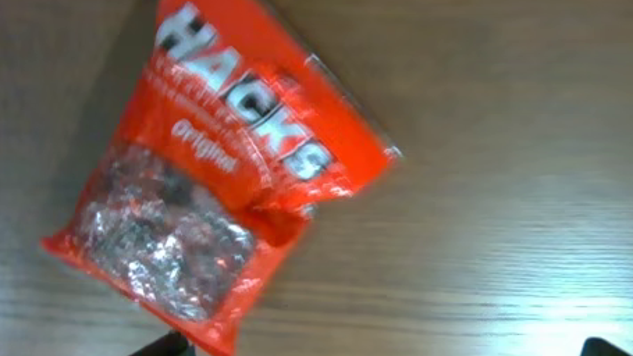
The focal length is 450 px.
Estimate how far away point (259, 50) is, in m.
0.189
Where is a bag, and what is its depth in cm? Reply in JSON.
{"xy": [245, 142], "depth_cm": 19.7}
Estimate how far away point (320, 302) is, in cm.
25.3
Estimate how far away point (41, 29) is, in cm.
20.6
